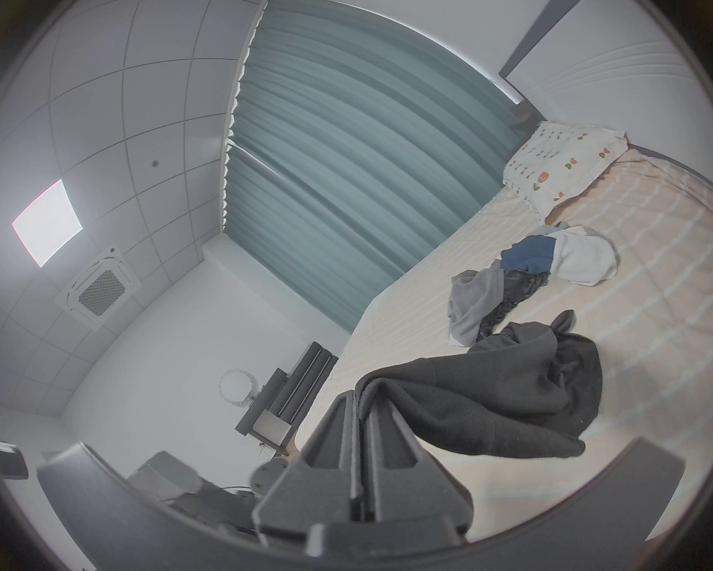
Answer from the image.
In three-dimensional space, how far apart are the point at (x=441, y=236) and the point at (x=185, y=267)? Roughly 3.67 m.
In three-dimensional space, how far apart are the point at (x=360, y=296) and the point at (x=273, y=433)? Roughly 2.25 m.
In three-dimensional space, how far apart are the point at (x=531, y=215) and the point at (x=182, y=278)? Roughly 4.14 m.
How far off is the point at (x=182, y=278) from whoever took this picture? Estimated at 2.69 m.
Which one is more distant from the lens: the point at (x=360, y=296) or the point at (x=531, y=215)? I'd go with the point at (x=360, y=296).
